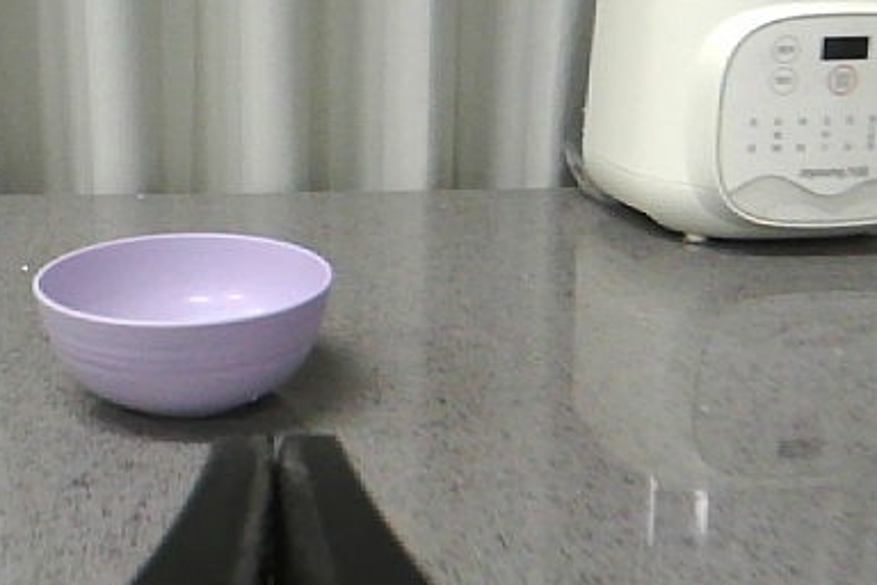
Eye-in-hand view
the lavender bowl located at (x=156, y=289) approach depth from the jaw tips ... 16.1 inches
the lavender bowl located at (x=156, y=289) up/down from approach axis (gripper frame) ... 6.0 inches down
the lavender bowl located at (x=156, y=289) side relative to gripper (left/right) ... left
